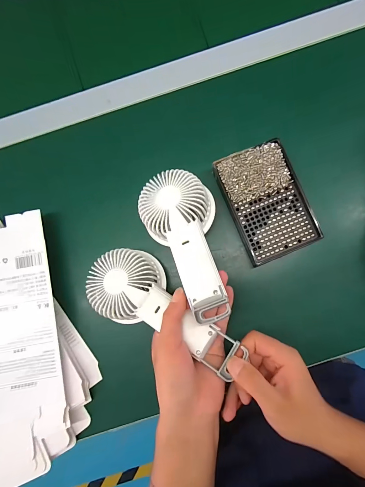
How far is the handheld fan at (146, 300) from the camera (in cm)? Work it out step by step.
Edge pixels: (89, 271), (248, 355)
Real span ~ 20.5 cm
Span in the image = sqrt((248 - 89)**2 + (355 - 271)**2) = 180 px
Focal length ~ 260 px
Depth = focal length * real span / span in the image = 260 * 20.5 / 180 = 29.6 cm
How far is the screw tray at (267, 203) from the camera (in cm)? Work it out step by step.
Edge pixels: (244, 150), (289, 253)
Real span ~ 13.9 cm
Span in the image = sqrt((289 - 244)**2 + (253 - 150)**2) = 112 px
Depth = focal length * real span / span in the image = 260 * 13.9 / 112 = 32.3 cm
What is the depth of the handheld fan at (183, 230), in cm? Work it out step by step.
Edge pixels: (153, 176), (230, 314)
Real span ~ 17.6 cm
Span in the image = sqrt((230 - 153)**2 + (314 - 176)**2) = 158 px
Depth = focal length * real span / span in the image = 260 * 17.6 / 158 = 29.0 cm
